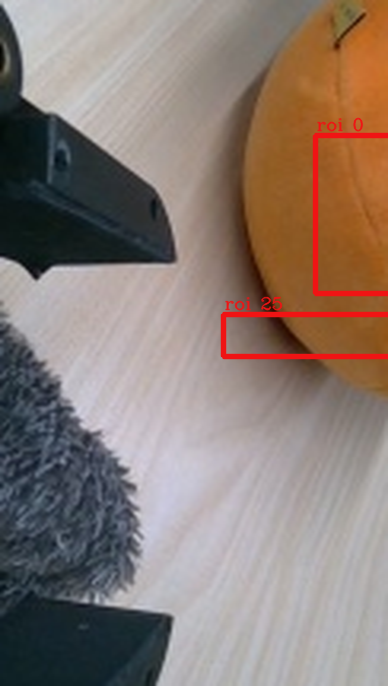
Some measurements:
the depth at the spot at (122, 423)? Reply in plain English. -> Its depth is about 19.9 cm.
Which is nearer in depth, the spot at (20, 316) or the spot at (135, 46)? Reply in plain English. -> Looks like the spot at (20, 316).
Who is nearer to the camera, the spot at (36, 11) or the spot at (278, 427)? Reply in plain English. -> Pretty sure it's the spot at (36, 11).
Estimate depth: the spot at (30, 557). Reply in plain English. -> Somewhere near 13.1 cm.
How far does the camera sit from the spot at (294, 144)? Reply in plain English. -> About 20.6 cm from the camera.
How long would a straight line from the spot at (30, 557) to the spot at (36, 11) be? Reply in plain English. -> I get 15.6 cm.
